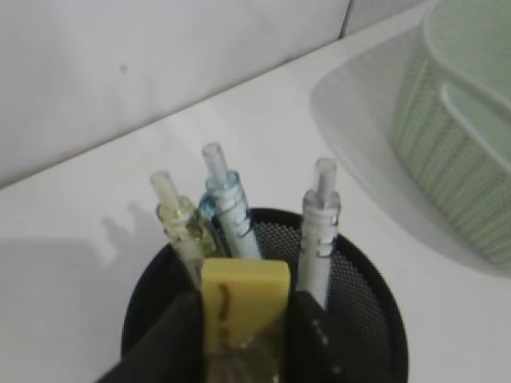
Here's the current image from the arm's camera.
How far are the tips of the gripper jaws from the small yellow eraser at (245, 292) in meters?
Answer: approx. 0.022 meters
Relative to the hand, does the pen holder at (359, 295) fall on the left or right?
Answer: right
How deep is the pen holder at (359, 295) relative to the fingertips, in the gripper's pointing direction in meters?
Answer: approx. 0.025 meters
